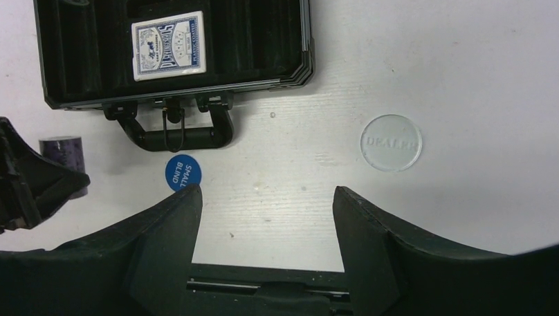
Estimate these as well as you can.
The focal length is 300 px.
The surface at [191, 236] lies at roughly 129mm from the camera.
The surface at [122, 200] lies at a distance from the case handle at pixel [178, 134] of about 138mm.
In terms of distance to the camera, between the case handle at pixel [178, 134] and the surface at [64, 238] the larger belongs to the surface at [64, 238].
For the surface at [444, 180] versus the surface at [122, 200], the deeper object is the surface at [122, 200].
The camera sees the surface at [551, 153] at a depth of 268mm.
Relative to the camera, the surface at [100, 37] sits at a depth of 350mm.
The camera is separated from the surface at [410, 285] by 68mm.
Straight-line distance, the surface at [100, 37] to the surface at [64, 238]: 294mm.
